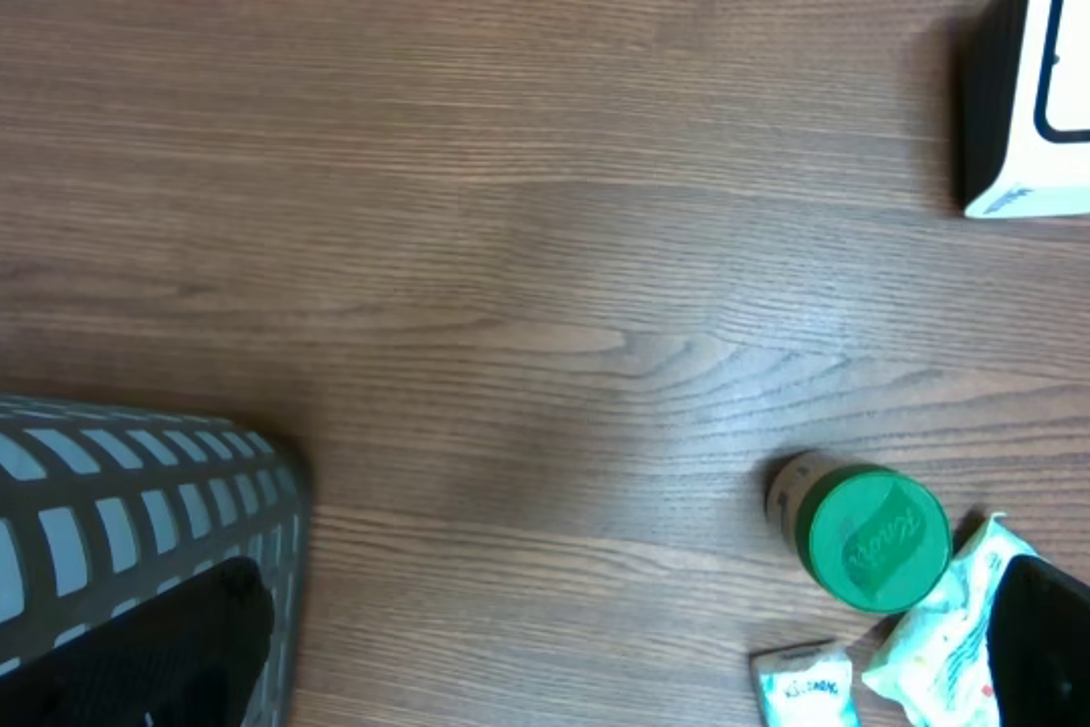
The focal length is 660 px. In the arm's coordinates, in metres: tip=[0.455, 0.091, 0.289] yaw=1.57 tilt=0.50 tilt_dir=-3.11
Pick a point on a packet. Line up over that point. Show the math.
Packet: at (800, 673)
Spot straight below the gripper: (594, 444)
Offset right in the picture: about 0.113 m
Offset up in the picture: about -0.121 m
Picture right, in the arm's axes = (cos(yaw), sin(yaw)) = (cos(1.57), sin(1.57)) = (0.001, 1.000)
Picture up, in the arm's axes = (-sin(yaw), cos(yaw)) = (-1.000, 0.001)
Move = offset right * picture right + offset up * picture up = 0.113 * (0.001, 1.000) + (-0.121) * (-1.000, 0.001) = (0.121, 0.113) m
Goal = tip + move = (0.455, 0.091) + (0.121, 0.113) = (0.576, 0.204) m
Length of the move = sqrt(0.121^2 + 0.113^2) = 0.166 m
Lined up to begin with (within 0.02 m)? 0.166 >= 0.02, so no
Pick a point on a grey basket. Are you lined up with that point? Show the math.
Grey basket: at (105, 497)
Spot straight below the gripper: (594, 444)
Offset right in the picture: about -0.150 m
Offset up in the picture: about -0.005 m
Picture right, in the arm's axes = (cos(yaw), sin(yaw)) = (cos(1.57), sin(1.57)) = (0.001, 1.000)
Picture up, in the arm's axes = (-sin(yaw), cos(yaw)) = (-1.000, 0.001)
Move = offset right * picture right + offset up * picture up = -0.150 * (0.001, 1.000) + (-0.005) * (-1.000, 0.001) = (0.005, -0.150) m
Goal = tip + move = (0.455, 0.091) + (0.005, -0.150) = (0.460, -0.059) m
Length of the move = sqrt(0.005^2 + (-0.150)^2) = 0.150 m
Lined up (within 0.02 m)? 0.150 >= 0.02, so no
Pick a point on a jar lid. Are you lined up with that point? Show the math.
Jar lid: at (877, 528)
Spot straight below the gripper: (594, 444)
Offset right in the picture: about 0.129 m
Offset up in the picture: about -0.030 m
Picture right, in the arm's axes = (cos(yaw), sin(yaw)) = (cos(1.57), sin(1.57)) = (0.001, 1.000)
Picture up, in the arm's axes = (-sin(yaw), cos(yaw)) = (-1.000, 0.001)
Move = offset right * picture right + offset up * picture up = 0.129 * (0.001, 1.000) + (-0.030) * (-1.000, 0.001) = (0.030, 0.129) m
Goal = tip + move = (0.455, 0.091) + (0.030, 0.129) = (0.485, 0.220) m
Length of the move = sqrt(0.030^2 + 0.129^2) = 0.132 m
Lined up (within 0.02 m)? 0.132 >= 0.02, so no
